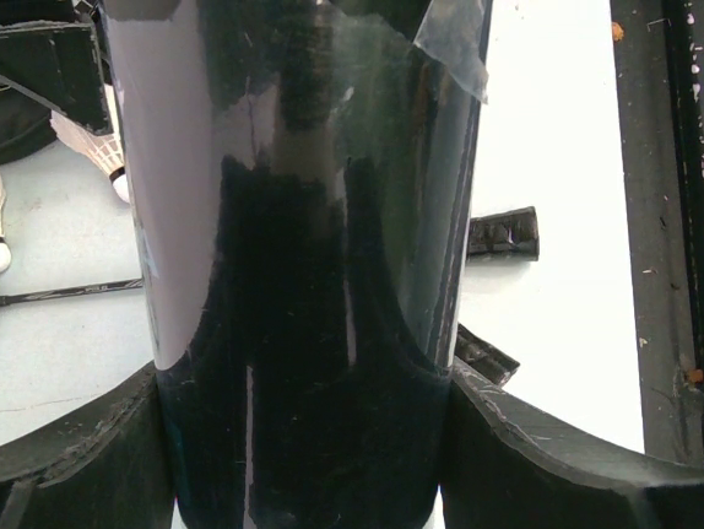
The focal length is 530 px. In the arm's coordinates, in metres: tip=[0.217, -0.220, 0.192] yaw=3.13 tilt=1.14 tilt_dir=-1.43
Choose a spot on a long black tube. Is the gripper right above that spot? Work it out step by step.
Long black tube: pixel (308, 221)
Spot straight below the gripper: (310, 359)
Offset right in the picture ~ 0.024 m
Offset up in the picture ~ 0.011 m
Picture right, in the arm's axes = (cos(yaw), sin(yaw)) = (cos(3.13), sin(3.13)) = (-1.000, 0.012)
Picture up, in the arm's axes = (-sin(yaw), cos(yaw)) = (-0.012, -1.000)
Move = offset right * picture right + offset up * picture up = 0.024 * (-1.000, 0.012) + 0.011 * (-0.012, -1.000) = (-0.024, -0.011) m
Target = tip + move = (0.217, -0.220) + (-0.024, -0.011) = (0.193, -0.231) m
Length of the move = sqrt((-0.024)**2 + (-0.011)**2) = 0.026 m
Lined up (within 0.02 m)? 0.026 >= 0.02, so no
